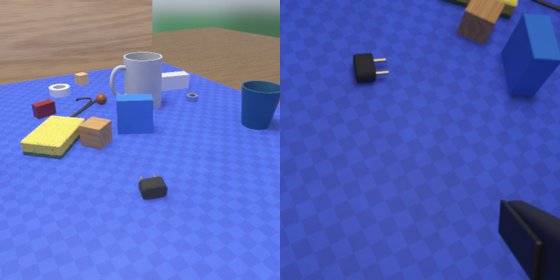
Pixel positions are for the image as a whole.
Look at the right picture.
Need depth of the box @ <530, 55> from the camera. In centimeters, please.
41 cm
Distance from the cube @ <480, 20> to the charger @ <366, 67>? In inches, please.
6 in
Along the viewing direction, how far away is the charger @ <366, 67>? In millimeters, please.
411 mm
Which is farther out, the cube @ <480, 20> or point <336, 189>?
The cube @ <480, 20>
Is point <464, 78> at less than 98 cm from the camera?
Yes
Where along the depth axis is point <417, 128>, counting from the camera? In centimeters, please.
41 cm
